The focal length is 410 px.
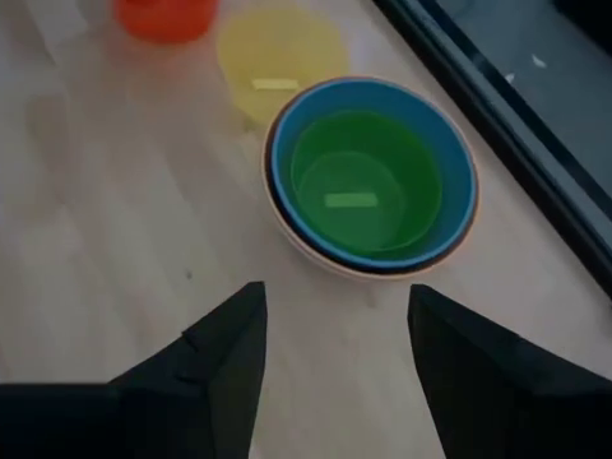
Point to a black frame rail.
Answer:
[545, 153]

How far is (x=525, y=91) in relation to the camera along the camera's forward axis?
1.706 metres

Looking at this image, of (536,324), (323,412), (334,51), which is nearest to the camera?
(323,412)

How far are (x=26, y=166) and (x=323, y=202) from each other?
9.72 inches

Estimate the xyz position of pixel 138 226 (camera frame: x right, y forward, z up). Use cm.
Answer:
(-13.6, 33.0, 0.3)

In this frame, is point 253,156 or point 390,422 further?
point 253,156

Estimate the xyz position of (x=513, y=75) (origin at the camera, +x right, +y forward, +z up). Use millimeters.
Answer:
(852, 1724, 633)

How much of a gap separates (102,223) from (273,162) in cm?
15.1

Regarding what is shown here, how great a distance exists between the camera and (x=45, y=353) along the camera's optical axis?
282 millimetres

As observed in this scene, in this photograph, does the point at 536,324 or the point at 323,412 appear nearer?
the point at 323,412

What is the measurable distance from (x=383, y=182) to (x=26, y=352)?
1.000ft

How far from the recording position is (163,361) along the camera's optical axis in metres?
0.066

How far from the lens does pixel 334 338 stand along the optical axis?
32.9cm

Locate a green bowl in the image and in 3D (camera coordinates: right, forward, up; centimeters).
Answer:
(366, 180), at (5.3, 36.4, 4.3)

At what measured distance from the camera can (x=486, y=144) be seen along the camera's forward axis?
1.438ft

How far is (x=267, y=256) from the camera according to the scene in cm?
34.3

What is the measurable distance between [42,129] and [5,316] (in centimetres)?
16.0

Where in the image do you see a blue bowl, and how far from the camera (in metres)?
[462,167], 0.314 metres

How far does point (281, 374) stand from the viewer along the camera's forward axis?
1.016 feet

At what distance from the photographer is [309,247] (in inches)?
11.10
